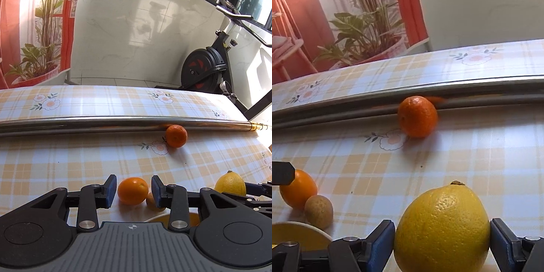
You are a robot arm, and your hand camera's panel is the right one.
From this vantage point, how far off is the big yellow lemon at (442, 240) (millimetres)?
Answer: ~116 millimetres
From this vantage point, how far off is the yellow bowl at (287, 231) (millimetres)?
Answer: ~198 millimetres
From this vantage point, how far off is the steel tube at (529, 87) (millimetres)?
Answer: ~251 millimetres
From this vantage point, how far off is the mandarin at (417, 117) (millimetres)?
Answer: ~250 millimetres
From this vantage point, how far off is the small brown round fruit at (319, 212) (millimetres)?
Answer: ~214 millimetres
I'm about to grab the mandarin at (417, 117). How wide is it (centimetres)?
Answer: ~3.9 centimetres
